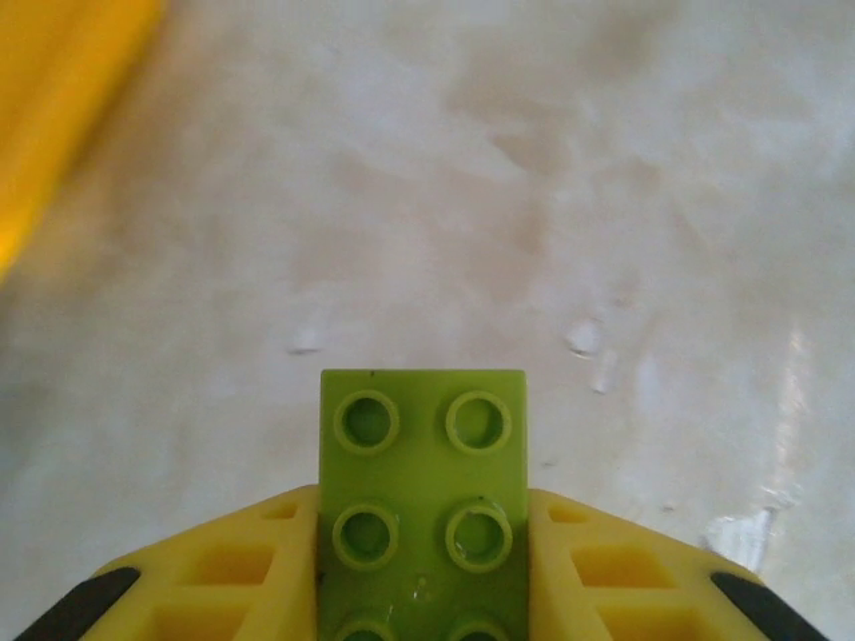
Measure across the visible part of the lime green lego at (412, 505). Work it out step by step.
Actual size ≈ 3.2 cm
Edge pixels: (319, 505), (528, 505)
Apparent size = 528 − 319 = 209 px
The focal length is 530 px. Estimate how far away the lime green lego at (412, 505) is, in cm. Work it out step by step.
Distance = focal length × actual size ÷ apparent size = 530 × 3.2 ÷ 209 = 8.1 cm
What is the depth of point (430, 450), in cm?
7.9
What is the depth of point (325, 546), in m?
0.076
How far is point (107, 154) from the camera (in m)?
0.166
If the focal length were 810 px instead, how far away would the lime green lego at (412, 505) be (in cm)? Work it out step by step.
Distance = focal length × actual size ÷ apparent size = 810 × 3.2 ÷ 209 = 12.4 cm
